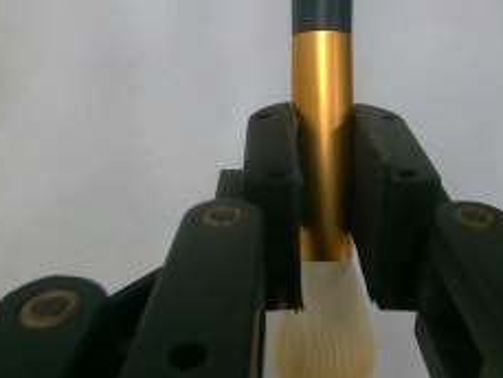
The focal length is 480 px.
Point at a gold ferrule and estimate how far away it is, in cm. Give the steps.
Location: (321, 84)
Edges: (322, 31), (322, 260)
Apparent size = 260 - 31 = 229 px
Real size ≈ 4.9 cm
Depth = focal length · real size / apparent size = 480 · 4.9 / 229 = 10.3 cm
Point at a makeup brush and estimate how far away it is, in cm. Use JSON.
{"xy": [323, 339], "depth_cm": 9.6}
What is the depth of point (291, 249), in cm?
8.7
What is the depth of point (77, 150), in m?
0.165
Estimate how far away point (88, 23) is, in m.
0.167
